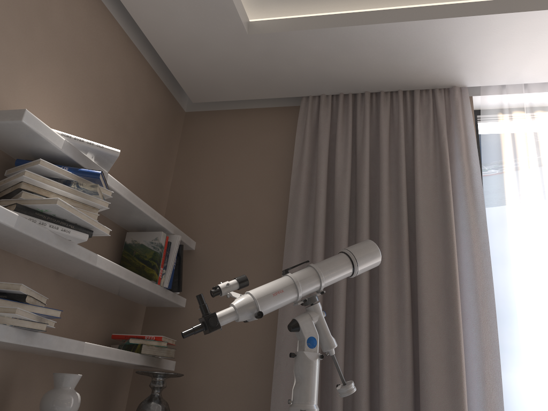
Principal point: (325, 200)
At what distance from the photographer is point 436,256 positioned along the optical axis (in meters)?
2.30

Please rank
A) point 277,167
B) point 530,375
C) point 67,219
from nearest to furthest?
point 67,219 < point 530,375 < point 277,167

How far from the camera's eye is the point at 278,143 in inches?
114

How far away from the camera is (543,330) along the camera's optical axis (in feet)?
7.02

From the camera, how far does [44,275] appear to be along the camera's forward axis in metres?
1.88

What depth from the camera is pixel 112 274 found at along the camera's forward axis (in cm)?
194

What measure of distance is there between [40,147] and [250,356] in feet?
4.52

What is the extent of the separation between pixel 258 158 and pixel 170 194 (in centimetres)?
58

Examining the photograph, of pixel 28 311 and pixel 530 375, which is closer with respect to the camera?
pixel 28 311

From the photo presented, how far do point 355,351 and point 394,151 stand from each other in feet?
3.67

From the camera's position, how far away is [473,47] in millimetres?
2434

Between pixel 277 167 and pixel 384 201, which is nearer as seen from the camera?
pixel 384 201

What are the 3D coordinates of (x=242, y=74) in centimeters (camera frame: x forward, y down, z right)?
(273, -73, -48)

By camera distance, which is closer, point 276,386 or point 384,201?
point 276,386

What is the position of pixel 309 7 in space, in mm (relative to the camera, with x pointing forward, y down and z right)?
(2482, -1018, -84)

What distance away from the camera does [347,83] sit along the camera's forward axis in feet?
9.04

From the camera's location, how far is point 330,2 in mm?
2445

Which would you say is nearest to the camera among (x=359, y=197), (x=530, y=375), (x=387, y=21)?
(x=530, y=375)

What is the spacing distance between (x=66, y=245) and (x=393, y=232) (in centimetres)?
148

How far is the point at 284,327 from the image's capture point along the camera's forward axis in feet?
7.62

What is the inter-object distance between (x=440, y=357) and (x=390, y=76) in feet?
5.02

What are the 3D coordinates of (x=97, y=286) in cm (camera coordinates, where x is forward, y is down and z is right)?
(218, 40, -106)

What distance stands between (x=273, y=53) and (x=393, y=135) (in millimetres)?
810
